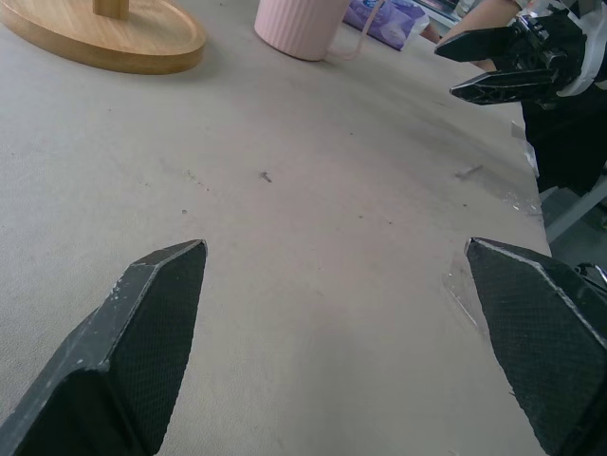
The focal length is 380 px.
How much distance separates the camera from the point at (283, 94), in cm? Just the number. 27.7
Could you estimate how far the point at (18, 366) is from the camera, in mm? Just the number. 100
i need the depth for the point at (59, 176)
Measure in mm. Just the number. 150
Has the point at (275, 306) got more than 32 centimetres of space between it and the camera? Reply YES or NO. NO.
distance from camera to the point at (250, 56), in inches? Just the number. 12.1
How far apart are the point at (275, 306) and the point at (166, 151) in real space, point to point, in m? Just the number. 0.098
